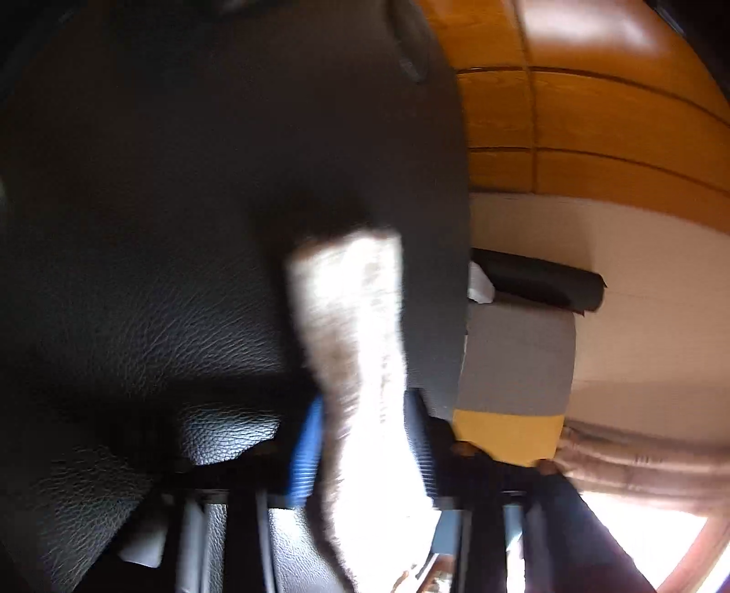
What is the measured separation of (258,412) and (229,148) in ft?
0.324

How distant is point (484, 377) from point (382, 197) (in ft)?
2.854

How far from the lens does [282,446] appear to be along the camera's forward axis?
2.90 inches

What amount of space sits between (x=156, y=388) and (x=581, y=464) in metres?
1.362

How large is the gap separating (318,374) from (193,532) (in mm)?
88

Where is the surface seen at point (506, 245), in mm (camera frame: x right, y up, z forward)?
(633, 333, 1111)

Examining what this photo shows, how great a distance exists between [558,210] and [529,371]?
76.2cm

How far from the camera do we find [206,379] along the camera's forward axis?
8.0 centimetres

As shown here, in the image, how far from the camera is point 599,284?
81.0 cm

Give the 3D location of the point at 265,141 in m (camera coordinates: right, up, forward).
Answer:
(-0.038, 0.069, 0.088)

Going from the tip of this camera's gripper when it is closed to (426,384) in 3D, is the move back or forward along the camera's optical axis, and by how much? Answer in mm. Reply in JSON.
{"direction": "forward", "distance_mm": 158}

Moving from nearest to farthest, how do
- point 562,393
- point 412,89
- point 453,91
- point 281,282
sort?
point 281,282
point 412,89
point 453,91
point 562,393

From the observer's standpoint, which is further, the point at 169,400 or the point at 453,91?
the point at 453,91

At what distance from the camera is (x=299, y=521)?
0.123 meters

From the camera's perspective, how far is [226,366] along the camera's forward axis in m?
0.087

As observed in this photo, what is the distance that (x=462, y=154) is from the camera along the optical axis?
0.383 meters

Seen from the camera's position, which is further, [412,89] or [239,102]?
[412,89]

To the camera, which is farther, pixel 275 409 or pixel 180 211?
pixel 275 409

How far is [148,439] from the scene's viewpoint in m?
0.060

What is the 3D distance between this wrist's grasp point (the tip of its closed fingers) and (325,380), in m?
0.020

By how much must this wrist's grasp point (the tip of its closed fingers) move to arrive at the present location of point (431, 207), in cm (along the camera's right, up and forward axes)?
(6.6, 14.5, 12.5)

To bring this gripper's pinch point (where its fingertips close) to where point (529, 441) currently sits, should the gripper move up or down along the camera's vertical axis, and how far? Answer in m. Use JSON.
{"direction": "down", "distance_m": 0.414}

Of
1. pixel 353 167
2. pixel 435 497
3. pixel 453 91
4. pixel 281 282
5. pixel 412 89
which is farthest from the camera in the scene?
pixel 453 91

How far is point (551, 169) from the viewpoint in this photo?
780mm

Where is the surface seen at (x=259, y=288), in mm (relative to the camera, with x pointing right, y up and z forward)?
(-38, 11, 98)

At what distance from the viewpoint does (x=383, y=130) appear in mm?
163

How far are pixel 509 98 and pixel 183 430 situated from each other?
2.915ft
